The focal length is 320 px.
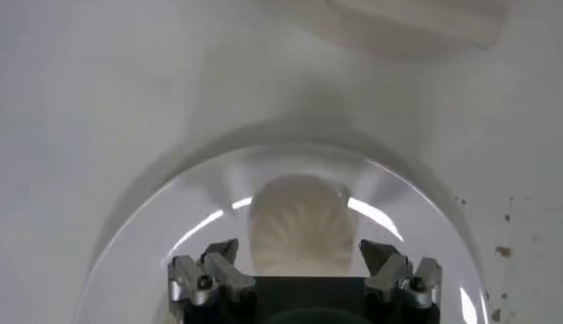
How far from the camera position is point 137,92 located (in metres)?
0.253

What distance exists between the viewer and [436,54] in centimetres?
27.2

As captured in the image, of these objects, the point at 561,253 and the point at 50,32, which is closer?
the point at 50,32

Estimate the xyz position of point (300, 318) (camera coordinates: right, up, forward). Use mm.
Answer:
(8, -65, 131)

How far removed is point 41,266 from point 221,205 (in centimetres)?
14.8

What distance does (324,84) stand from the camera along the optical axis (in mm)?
264

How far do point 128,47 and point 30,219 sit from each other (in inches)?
5.98

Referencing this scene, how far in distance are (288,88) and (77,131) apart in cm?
16.8

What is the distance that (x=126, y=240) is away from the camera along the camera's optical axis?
0.224 m

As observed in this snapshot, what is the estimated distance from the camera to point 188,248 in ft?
0.785

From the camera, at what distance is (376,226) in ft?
0.831

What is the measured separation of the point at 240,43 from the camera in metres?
0.260

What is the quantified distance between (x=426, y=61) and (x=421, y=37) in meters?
0.020

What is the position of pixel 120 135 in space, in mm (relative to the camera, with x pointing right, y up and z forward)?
(-126, 21, 251)

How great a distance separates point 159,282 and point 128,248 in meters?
0.035

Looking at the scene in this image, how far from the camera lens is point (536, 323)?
275 millimetres

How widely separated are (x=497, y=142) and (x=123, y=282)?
32.2cm

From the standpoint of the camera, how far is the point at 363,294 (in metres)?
0.150

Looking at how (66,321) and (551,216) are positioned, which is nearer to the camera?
(66,321)

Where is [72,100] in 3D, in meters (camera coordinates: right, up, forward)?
(-0.162, 0.047, 0.249)

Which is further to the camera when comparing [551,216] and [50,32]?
[551,216]
